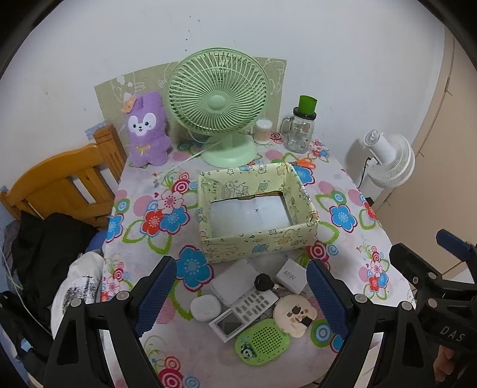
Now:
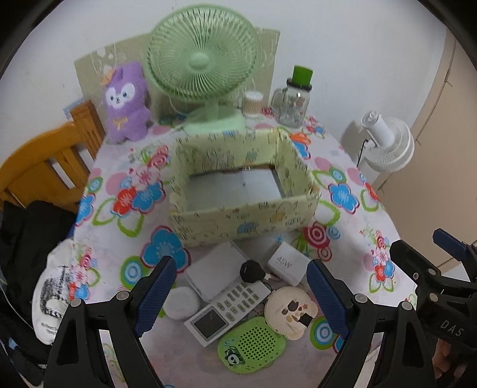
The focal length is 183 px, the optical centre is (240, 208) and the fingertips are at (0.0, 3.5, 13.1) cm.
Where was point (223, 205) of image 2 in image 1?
[242, 231]
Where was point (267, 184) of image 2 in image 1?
[276, 209]
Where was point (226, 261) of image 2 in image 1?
[243, 274]
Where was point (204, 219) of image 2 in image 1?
[227, 242]
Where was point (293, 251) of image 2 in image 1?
[296, 266]
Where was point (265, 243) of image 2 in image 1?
[274, 259]
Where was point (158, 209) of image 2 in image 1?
[184, 230]
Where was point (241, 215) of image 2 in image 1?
[255, 239]
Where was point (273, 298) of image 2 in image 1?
[280, 304]
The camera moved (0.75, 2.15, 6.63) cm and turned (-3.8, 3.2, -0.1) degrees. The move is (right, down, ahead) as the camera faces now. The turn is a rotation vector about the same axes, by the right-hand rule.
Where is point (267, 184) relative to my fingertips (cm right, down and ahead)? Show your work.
In image 1: (276, 209)
Lens distortion: small
Corrected for the turn = (276, 209) rotated by (3.8, -3.2, 0.1) degrees = (266, 197)
Disparity in y = 197 - 184 = 13 px
Pixels from centre = 197 - 208 = -11 px
Depth = (focal length * move down - pixels from centre * move ahead) / disparity = (183 * 2.15 - (-11) * 6.63) / 13 = (393.45 - (-72.93)) / 13 = 466.38 / 13 = 35.9 cm
Right of the camera = (x - centre x) * depth / focal length = (267 - 240) * 35.9 / 183 = 5.3 cm
Down from the camera = (y - centre y) * depth / focal length = (184 - 208) * 35.9 / 183 = -4.7 cm
Offset = (right, down, depth) - fingertips = (5.3, -4.7, 35.9) - (0.0, 3.5, 13.1) = (5.3, -8.2, 22.8) cm
Would the fingertips close on that exact spot? no
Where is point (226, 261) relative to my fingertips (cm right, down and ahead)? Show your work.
In image 1: (243, 274)
Lens distortion: small
Corrected for the turn = (243, 274) rotated by (3.8, -3.2, 0.1) degrees = (233, 261)
Disparity in x = 233 - 226 = 7 px, too small to triangulate
Depth: about 24.6 cm
Right of the camera: about -1.9 cm
Down from the camera: about 7.3 cm
Offset = (right, down, depth) - fingertips = (-1.9, 7.3, 24.6) - (0.0, 3.5, 13.1) = (-1.9, 3.8, 11.5) cm
Would the fingertips close on that exact spot? no
